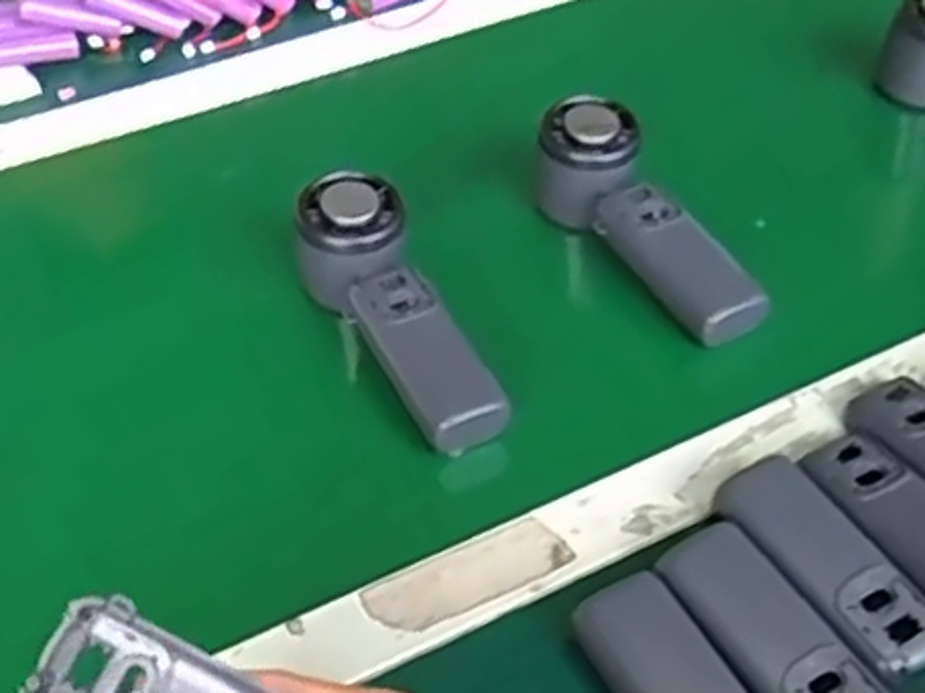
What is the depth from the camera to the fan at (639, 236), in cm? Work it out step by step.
Edges: (549, 109), (723, 344)
Physical size parallel to the image plane ≈ 15.4 cm
Apparent size = √((723 − 549)² + (344 − 109)²) = 292 px
Focal length ≈ 1180 px
Distance from the camera = focal length × physical size ÷ apparent size = 1180 × 15.4 ÷ 292 = 62.2 cm
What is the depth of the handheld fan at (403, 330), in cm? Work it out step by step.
Edges: (317, 180), (463, 452)
Physical size parallel to the image plane ≈ 15.3 cm
Apparent size = √((463 − 317)² + (452 − 180)²) = 309 px
Distance from the camera = focal length × physical size ÷ apparent size = 1180 × 15.3 ÷ 309 = 58.4 cm
